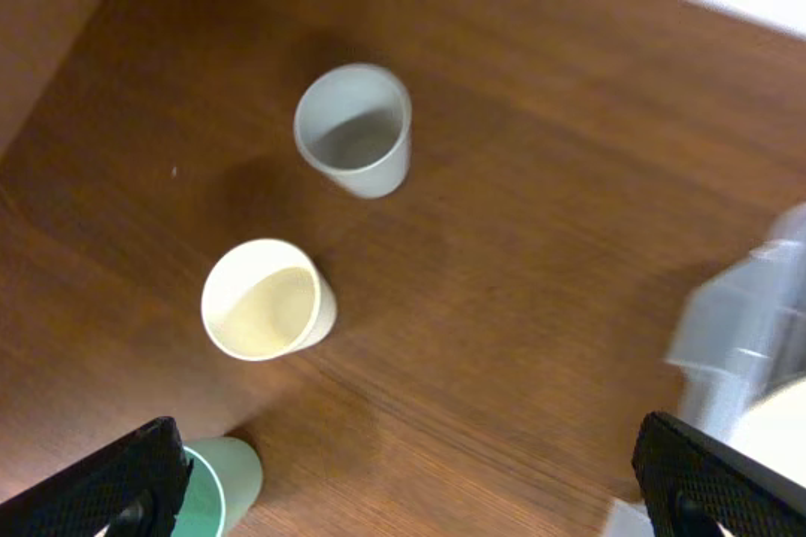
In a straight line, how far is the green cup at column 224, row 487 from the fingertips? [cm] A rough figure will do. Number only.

26

